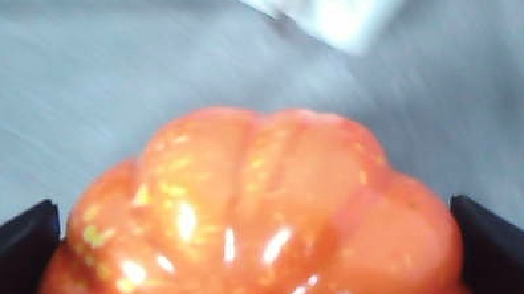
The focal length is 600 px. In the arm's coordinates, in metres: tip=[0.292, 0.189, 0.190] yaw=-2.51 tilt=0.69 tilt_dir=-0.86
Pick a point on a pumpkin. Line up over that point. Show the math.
Pumpkin: pixel (262, 268)
Where the gripper would land: (258, 218)
Offset right in the picture ≈ 0.003 m
Offset up in the picture ≈ -0.010 m
Picture right, in the arm's axes = (cos(yaw), sin(yaw)) = (cos(-2.51), sin(-2.51)) = (-0.807, -0.590)
Picture up, in the arm's axes = (-sin(yaw), cos(yaw)) = (0.590, -0.807)
Move = offset right × picture right + offset up × picture up = 0.003 × (-0.807, -0.590) + (-0.010) × (0.590, -0.807) = (-0.008, 0.006) m
Target = tip + move = (0.292, 0.189) + (-0.008, 0.006) = (0.284, 0.195) m
Distance to move = √((-0.008)² + 0.006²) = 0.010 m
Already lined up (within 0.02 m)? 0.010 < 0.02, so yes
